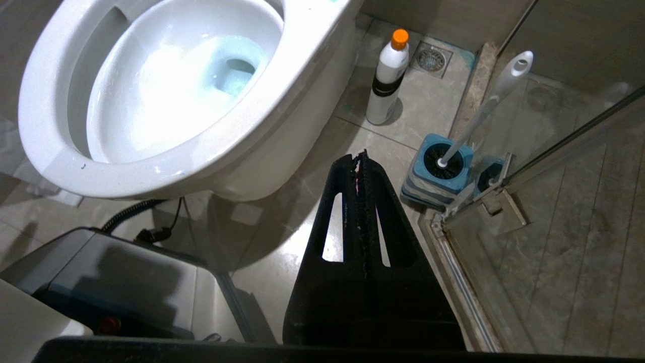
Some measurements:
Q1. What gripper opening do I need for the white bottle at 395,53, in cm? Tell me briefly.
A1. 6.0 cm

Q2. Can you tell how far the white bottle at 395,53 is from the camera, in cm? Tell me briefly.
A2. 64.6 cm or so.

